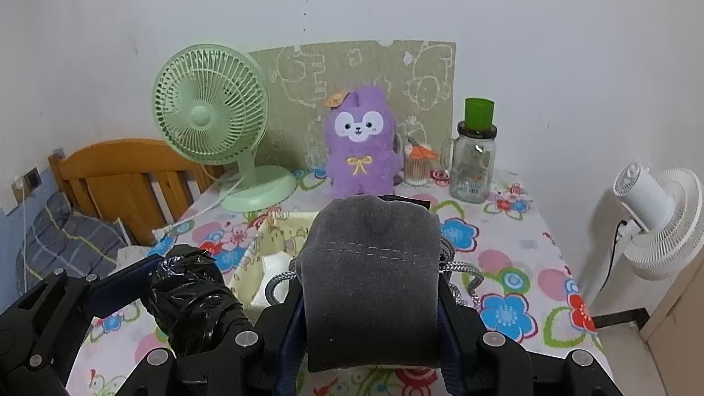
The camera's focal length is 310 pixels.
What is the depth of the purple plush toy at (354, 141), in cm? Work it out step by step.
True size ~ 12.6 cm
Opposite edges: (326, 144), (393, 138)
Apparent size = sqrt((393 - 326)**2 + (144 - 138)**2) = 67 px
Distance from the camera = focal length * true size / apparent size = 310 * 12.6 / 67 = 58.3 cm
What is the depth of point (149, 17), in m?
0.509
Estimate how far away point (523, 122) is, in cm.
59.1
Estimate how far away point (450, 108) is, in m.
0.599
